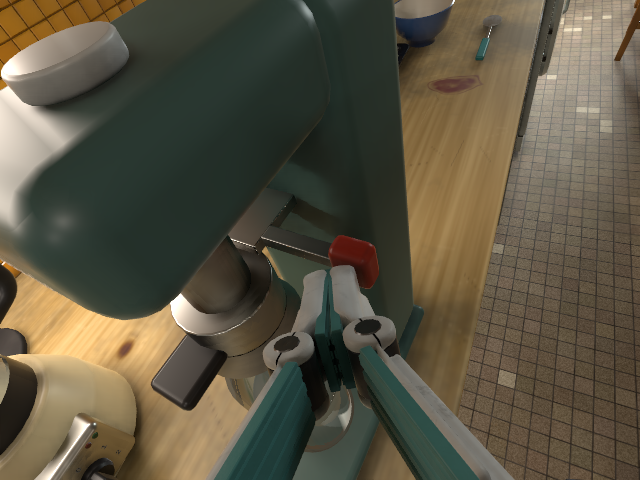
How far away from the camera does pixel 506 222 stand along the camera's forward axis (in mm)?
1597

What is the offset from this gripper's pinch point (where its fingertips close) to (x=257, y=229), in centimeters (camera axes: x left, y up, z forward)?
(4.2, 3.5, 4.3)

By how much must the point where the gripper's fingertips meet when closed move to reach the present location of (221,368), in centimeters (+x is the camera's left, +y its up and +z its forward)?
(6.3, -4.4, 4.7)

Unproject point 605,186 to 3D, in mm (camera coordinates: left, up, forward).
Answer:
(-1209, 227, 1602)

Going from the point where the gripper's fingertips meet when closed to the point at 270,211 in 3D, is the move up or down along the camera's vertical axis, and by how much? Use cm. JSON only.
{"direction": "up", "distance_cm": 4.6}

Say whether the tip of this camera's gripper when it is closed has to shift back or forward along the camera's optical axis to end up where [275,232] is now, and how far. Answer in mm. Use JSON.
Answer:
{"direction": "forward", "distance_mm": 38}

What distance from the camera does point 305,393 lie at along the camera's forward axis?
116mm

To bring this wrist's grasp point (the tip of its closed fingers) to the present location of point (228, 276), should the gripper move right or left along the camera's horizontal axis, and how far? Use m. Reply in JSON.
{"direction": "left", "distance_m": 0.051}

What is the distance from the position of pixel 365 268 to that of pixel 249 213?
3.28 inches

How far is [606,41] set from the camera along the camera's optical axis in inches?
89.09

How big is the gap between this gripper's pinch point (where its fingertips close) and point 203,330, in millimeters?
71

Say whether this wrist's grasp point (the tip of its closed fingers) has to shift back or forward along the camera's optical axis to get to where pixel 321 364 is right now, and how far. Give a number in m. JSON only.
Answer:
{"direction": "back", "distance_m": 0.032}

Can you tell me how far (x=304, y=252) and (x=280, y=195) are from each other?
0.157ft

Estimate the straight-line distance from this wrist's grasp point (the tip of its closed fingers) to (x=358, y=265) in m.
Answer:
0.021

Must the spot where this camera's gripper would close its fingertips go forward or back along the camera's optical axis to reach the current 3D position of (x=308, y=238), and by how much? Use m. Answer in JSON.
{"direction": "forward", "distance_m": 0.030}

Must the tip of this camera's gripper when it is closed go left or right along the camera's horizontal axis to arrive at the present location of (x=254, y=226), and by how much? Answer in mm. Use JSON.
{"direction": "left", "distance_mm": 44}

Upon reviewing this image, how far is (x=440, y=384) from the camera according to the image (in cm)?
39.2

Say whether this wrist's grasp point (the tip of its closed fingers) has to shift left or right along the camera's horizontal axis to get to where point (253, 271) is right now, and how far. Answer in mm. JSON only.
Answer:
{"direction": "left", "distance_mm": 43}

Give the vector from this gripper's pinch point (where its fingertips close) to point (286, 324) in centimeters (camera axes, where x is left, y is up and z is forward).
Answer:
(2.6, -2.0, 5.0)
